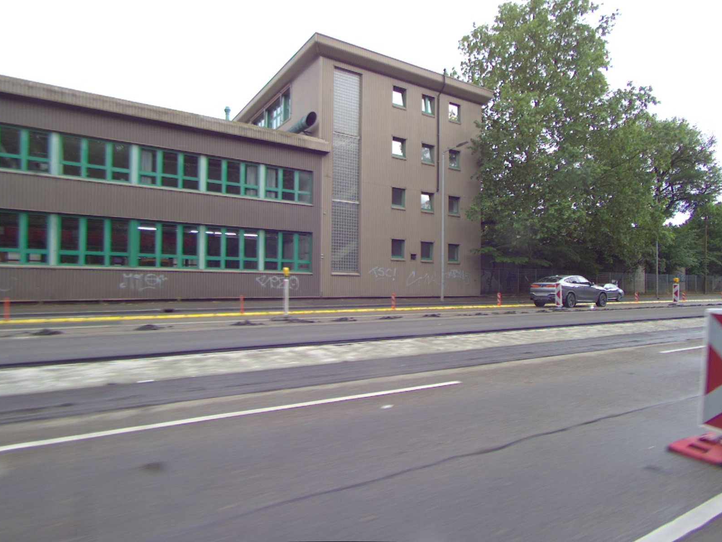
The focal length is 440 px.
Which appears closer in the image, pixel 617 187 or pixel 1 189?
pixel 1 189

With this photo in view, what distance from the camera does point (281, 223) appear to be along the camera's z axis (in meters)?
28.0

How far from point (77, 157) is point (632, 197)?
4028 centimetres

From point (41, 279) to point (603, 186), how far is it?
39558 millimetres

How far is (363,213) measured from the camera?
31371 millimetres

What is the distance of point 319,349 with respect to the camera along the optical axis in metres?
9.02

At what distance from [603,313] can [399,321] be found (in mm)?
9404

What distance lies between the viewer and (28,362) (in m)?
6.98

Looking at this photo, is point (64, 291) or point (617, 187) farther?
point (617, 187)

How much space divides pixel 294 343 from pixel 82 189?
18713 mm

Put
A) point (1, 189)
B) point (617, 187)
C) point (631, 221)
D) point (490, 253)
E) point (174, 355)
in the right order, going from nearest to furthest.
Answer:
point (174, 355), point (1, 189), point (490, 253), point (617, 187), point (631, 221)

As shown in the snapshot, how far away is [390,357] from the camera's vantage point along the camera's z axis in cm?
839

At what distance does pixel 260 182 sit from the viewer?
89.6 feet

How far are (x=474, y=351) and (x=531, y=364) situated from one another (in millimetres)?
1458

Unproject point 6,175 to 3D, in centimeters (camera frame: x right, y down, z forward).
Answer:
(-1675, -434, 2038)

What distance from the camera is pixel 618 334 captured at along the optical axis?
12.5m

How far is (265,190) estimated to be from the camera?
2777 cm

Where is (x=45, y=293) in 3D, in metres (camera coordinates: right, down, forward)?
(-15.46, 1.04, 21.15)

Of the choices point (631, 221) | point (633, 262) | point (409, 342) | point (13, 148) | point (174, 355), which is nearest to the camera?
point (174, 355)

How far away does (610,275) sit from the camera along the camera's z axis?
4944cm

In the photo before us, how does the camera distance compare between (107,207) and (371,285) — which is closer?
(107,207)

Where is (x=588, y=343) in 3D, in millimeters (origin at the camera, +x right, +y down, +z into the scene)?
(5354, 1641, 10677)

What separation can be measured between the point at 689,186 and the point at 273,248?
56.0 m
